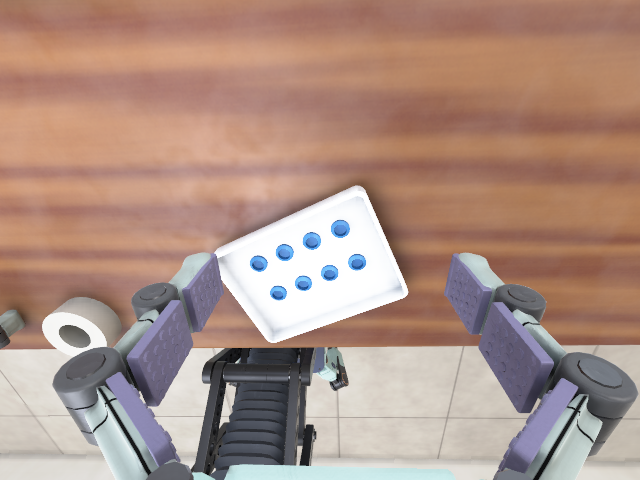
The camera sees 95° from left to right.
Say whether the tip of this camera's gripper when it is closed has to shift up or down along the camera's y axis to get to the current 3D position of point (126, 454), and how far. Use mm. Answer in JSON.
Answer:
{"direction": "down", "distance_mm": 31}

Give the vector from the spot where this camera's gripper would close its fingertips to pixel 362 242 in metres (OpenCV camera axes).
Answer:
(0.035, -0.013, 0.144)

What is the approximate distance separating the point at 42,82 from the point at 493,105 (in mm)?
358

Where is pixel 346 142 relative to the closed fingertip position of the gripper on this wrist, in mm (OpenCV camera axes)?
(16, -97, 108)

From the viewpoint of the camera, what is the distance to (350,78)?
0.740 feet

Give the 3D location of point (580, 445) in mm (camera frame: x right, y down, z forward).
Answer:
(58, 46, 66)

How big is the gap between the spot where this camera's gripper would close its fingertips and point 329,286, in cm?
17.2

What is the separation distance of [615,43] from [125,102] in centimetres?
37.1

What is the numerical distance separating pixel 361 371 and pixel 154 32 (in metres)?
1.539

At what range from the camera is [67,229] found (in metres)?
0.293

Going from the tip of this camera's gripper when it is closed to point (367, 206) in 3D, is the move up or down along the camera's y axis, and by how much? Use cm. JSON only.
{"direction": "up", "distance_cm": 4.4}

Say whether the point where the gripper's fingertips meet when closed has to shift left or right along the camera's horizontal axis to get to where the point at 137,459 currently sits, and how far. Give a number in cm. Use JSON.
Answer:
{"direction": "left", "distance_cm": 4.4}

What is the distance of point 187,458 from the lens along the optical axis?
6.120ft

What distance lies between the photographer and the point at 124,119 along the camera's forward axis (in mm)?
245

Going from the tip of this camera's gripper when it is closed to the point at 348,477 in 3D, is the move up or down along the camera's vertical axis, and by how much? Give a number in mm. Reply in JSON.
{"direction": "down", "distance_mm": 23}

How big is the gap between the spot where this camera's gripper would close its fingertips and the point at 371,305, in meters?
0.171

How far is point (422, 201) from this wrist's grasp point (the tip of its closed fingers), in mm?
163

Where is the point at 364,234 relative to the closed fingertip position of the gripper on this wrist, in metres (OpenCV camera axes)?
(0.036, -0.021, 0.140)

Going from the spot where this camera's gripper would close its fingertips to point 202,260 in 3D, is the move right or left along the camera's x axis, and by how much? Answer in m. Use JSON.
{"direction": "left", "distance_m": 0.057}

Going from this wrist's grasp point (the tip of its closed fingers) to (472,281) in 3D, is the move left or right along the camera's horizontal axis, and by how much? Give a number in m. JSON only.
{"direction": "right", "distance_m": 0.053}
